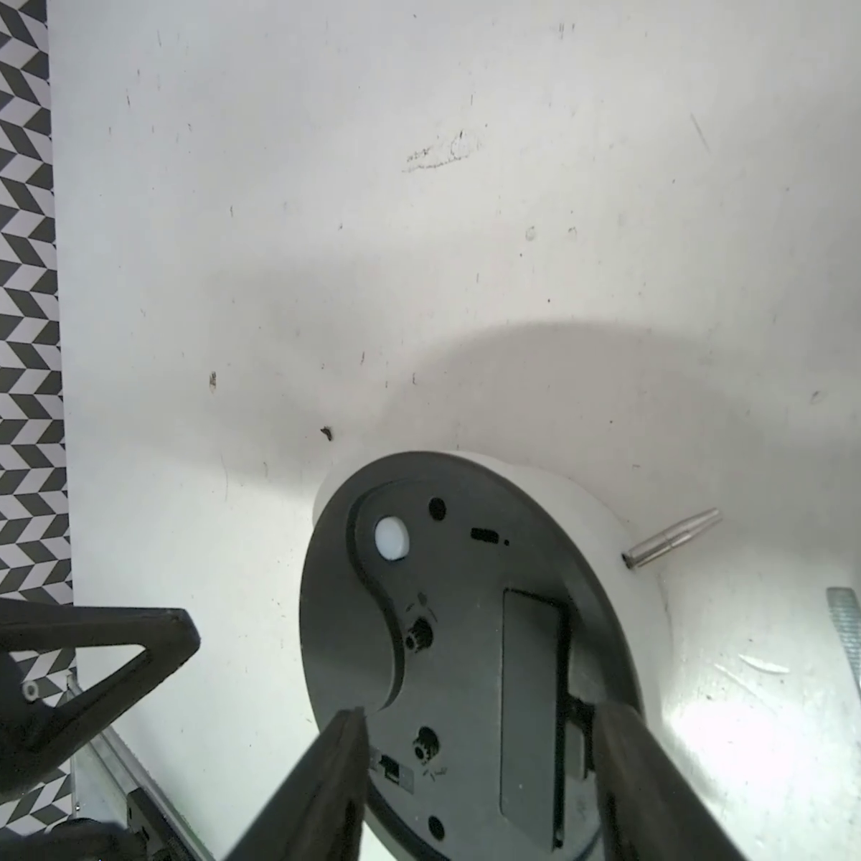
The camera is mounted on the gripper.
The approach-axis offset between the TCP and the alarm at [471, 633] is 0.9 in.
